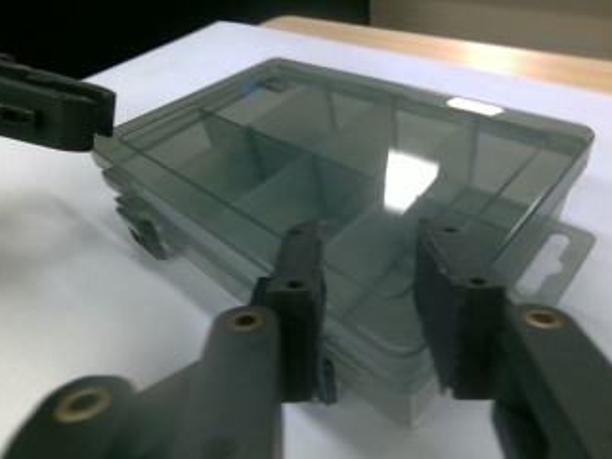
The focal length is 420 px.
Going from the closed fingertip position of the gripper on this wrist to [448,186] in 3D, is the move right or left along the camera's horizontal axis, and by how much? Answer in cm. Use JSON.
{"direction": "right", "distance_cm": 4.2}

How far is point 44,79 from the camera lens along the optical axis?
0.204 meters

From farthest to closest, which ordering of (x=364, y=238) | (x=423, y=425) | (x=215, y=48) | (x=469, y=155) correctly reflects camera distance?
(x=215, y=48) → (x=469, y=155) → (x=364, y=238) → (x=423, y=425)

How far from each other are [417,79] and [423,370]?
26.7cm

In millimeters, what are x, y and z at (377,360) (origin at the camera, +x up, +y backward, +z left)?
(-36, -112, -20)

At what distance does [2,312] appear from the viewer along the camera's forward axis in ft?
0.704

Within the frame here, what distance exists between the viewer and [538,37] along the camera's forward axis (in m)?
1.232

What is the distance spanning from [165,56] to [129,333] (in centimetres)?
38.0

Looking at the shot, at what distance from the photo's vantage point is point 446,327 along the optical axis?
0.074 meters

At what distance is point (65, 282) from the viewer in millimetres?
222

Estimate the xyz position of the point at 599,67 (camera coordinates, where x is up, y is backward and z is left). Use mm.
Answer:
(135, -328, -245)

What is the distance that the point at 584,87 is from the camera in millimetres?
312

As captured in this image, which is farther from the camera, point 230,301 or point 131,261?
point 131,261

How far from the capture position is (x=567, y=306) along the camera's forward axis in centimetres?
15.5

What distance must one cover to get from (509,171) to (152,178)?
168 mm

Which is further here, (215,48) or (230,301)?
(215,48)

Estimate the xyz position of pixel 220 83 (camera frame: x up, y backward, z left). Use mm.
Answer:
(91, -262, 52)

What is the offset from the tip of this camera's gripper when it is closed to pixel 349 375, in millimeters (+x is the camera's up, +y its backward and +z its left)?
(-41, -22, 2)

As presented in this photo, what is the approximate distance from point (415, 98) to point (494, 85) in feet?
0.398

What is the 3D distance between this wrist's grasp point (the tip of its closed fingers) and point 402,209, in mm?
57

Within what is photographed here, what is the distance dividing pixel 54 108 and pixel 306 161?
4.28 inches

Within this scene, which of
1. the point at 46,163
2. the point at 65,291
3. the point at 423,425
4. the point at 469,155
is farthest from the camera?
the point at 46,163

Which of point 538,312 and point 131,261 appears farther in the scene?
point 131,261

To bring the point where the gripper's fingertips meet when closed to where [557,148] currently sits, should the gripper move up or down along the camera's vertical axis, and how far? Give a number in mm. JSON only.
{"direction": "up", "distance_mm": 41}

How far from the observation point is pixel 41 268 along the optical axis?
235 mm

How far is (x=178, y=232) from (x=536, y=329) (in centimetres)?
14.6

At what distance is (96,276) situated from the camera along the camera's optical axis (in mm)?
221
